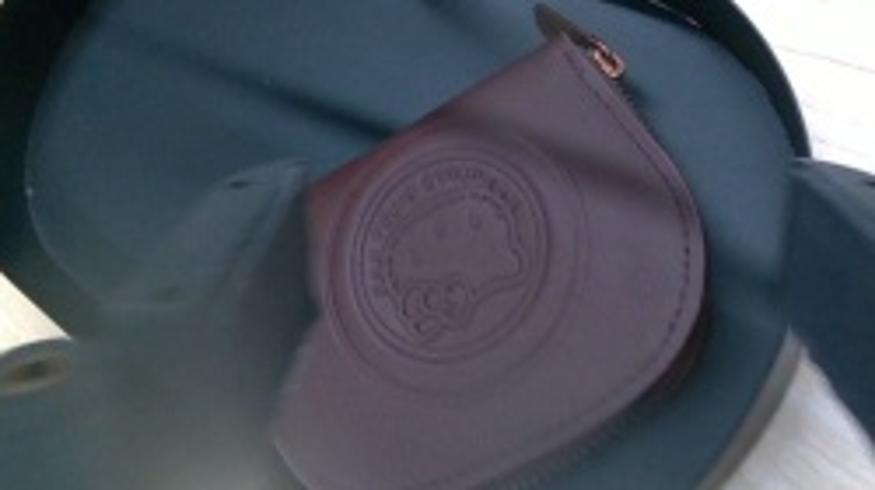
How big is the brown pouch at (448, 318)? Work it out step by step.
Physical span: about 10.5 cm
Edge pixels: (280, 450), (660, 152)
Span in pixels = sqrt((660 - 280)^2 + (450 - 152)^2) = 483 px
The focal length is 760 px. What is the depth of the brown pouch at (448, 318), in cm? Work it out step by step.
Distance from the camera = focal length * physical span / span in pixels = 760 * 10.5 / 483 = 16.5 cm
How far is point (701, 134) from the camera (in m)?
0.181
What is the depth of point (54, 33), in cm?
30.2
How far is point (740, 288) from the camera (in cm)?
16.5
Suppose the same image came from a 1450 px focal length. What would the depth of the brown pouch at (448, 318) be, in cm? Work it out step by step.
Distance from the camera = focal length * physical span / span in pixels = 1450 * 10.5 / 483 = 31.5 cm
